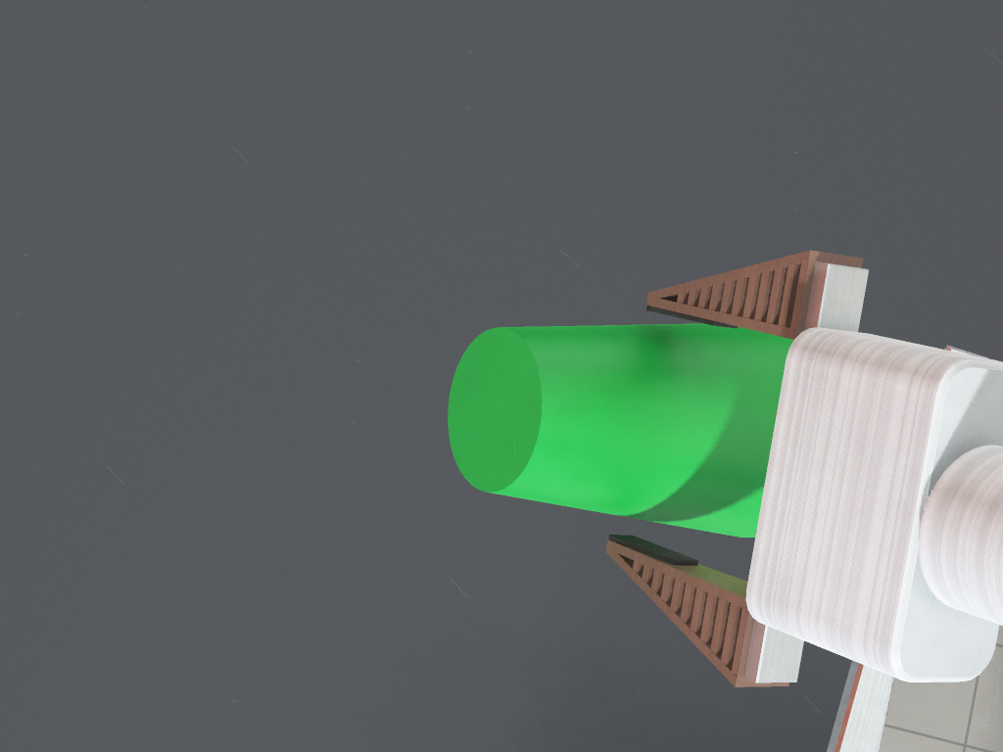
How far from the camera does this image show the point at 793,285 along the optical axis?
1.875ft

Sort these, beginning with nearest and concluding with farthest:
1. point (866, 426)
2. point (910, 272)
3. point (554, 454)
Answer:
point (866, 426), point (554, 454), point (910, 272)

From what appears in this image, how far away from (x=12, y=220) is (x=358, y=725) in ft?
1.701

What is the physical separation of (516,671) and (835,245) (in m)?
0.453

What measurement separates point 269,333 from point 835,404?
117.0cm

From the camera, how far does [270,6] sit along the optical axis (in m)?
1.755

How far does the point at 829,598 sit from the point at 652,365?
0.367 feet

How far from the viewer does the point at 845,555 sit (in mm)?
532

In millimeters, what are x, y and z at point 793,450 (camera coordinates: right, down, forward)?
(80, 21, 551)

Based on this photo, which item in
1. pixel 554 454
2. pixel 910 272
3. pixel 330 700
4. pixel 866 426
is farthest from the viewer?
pixel 910 272

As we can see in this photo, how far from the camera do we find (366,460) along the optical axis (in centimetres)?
164.5

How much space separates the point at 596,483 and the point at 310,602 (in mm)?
1027

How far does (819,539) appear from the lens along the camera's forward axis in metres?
0.540

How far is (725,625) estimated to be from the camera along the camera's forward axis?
586mm

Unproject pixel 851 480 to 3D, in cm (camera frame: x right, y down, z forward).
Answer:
(9.3, 2.8, 53.2)

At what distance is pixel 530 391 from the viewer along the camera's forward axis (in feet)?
1.965

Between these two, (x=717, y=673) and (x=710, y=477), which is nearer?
(x=710, y=477)

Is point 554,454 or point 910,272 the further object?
point 910,272

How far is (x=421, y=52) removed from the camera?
1.746 m

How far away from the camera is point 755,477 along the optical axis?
2.085 ft

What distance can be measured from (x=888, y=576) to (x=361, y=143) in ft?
4.096

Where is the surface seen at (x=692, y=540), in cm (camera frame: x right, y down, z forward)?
(15.5, 13.4, 163.1)

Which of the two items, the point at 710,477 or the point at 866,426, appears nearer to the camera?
the point at 866,426
